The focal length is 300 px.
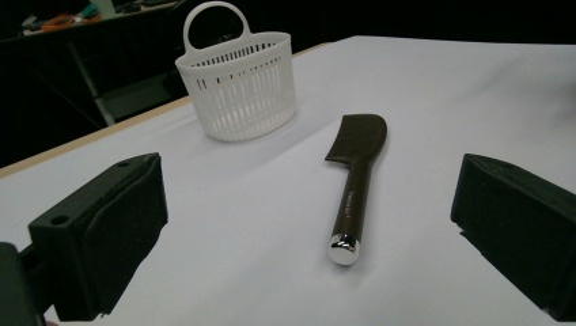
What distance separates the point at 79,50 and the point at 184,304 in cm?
169.0

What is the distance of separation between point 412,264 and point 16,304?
7.41 inches

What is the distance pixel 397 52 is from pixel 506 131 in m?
0.321

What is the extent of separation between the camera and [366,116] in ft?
1.142

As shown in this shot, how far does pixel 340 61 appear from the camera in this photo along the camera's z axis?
1.839 ft

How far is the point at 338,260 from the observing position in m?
0.183

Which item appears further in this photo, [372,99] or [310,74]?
[310,74]

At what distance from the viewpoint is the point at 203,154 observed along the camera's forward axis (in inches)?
13.22

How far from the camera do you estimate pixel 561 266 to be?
0.197 feet

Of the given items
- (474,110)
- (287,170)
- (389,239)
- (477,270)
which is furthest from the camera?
(474,110)

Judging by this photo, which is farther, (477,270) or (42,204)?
(42,204)

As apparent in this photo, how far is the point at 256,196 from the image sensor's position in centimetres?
26.2

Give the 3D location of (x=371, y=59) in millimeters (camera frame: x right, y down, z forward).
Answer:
(156, -195, 551)

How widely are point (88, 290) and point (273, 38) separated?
376 millimetres

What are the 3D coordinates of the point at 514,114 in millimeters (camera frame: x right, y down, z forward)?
(246, -53, 318)

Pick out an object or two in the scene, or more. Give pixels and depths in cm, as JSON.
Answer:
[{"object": "comb", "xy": [356, 184], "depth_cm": 23.1}, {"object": "basket", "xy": [237, 84], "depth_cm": 30.6}]

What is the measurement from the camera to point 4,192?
32.4 cm

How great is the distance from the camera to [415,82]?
429 millimetres
